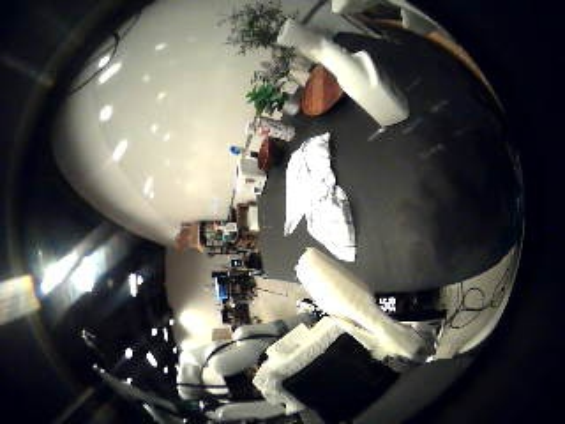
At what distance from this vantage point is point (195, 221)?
2.30 meters

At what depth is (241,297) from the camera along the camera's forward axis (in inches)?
154.80

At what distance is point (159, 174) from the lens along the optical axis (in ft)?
3.50

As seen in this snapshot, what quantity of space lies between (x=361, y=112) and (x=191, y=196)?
1.88 metres

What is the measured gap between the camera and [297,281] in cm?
48.7

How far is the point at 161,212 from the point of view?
1.77m

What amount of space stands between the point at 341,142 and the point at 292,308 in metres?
2.42

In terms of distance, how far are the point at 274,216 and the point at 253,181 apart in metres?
0.29

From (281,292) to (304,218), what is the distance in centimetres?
238.2

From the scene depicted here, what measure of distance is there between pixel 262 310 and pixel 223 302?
2.06 meters

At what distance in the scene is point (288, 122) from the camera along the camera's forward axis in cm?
63.5

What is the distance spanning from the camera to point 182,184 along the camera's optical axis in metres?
1.31

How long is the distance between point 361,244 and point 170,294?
6.65 m

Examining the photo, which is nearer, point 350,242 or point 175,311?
point 350,242

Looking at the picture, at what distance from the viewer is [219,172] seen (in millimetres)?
1264

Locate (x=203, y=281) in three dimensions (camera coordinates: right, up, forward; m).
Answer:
(-3.012, -2.858, 4.459)

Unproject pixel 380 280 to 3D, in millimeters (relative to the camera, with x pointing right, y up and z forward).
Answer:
(200, -142, 211)

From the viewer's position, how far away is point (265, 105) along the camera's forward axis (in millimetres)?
507

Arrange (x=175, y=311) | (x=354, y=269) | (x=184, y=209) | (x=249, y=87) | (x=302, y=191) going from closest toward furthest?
(x=354, y=269) → (x=302, y=191) → (x=249, y=87) → (x=184, y=209) → (x=175, y=311)

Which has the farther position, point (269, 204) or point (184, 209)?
point (184, 209)

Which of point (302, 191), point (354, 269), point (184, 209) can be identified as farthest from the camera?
point (184, 209)

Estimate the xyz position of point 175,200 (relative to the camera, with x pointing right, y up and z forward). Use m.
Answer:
(-1.432, 0.117, 1.552)
